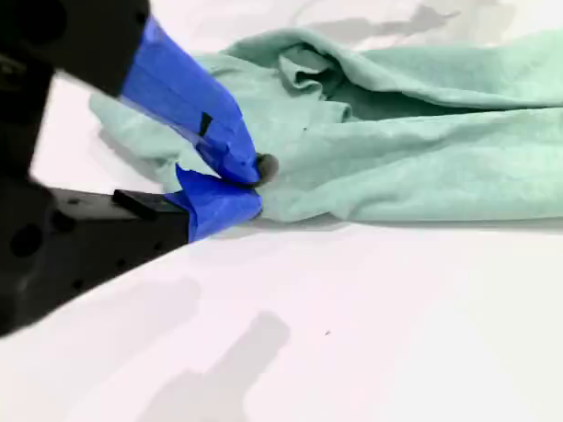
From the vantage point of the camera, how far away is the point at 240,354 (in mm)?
180

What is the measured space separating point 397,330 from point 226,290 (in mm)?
85

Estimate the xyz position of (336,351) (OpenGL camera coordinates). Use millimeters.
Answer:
(24, -67, -174)

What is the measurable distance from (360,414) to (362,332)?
0.035m

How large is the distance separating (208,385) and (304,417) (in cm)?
4.3

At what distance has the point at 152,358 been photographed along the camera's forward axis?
186 millimetres

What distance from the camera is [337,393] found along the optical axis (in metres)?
0.162

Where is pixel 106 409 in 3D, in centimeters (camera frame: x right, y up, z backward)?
(-7.2, -9.1, -17.4)

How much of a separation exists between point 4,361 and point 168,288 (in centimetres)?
8.0

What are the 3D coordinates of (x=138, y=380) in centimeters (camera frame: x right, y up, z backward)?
(-6.2, -8.1, -18.0)

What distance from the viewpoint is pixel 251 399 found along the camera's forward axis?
16.6 cm

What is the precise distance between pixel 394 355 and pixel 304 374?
0.128 ft

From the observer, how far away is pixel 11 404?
0.600ft

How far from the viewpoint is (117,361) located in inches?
7.40

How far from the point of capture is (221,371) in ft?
0.578

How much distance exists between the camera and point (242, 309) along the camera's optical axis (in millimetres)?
195

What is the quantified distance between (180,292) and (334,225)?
9.1 cm

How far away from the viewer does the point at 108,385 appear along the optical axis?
7.12 inches
